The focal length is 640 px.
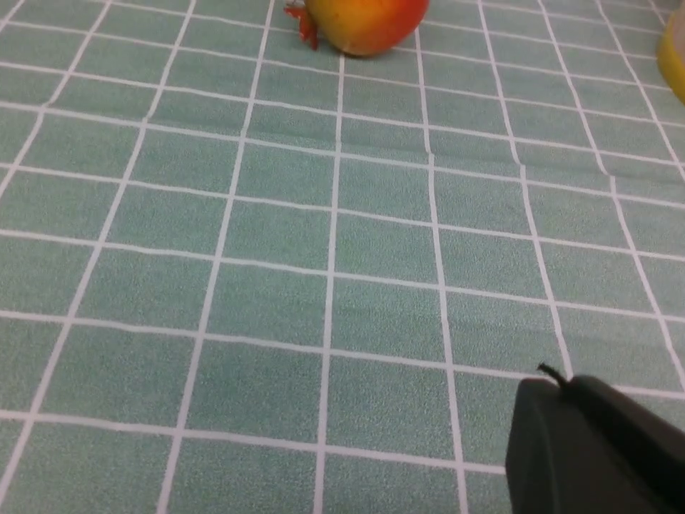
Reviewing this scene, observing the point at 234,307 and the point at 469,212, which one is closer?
the point at 234,307

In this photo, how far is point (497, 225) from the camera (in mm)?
317

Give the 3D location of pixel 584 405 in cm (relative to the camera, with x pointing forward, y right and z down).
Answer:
(10.5, 3.9, 2.4)

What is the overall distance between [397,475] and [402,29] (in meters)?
0.263

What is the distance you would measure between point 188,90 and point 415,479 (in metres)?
0.237

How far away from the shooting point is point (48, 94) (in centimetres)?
32.5

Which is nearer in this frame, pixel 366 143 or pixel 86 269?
pixel 86 269

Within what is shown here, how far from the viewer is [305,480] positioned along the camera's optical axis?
21.1 cm

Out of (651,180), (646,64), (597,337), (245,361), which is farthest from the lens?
(646,64)

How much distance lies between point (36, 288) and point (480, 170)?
221 millimetres

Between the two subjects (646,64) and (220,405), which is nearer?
(220,405)

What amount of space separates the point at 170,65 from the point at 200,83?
0.075ft

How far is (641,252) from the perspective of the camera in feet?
1.055

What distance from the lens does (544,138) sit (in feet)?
1.237

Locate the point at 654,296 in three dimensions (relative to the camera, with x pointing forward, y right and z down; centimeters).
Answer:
(30.2, 14.1, 1.8)

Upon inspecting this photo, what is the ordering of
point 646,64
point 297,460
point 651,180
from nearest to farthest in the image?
1. point 297,460
2. point 651,180
3. point 646,64

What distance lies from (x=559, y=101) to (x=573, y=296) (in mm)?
165

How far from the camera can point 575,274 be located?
30.3 centimetres

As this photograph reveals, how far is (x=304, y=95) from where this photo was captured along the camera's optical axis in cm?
36.5

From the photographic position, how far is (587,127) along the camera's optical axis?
392mm

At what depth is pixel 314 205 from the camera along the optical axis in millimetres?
303

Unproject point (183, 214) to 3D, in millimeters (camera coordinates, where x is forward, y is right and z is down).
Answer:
(284, -71, -19)

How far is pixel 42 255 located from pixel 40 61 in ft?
0.471
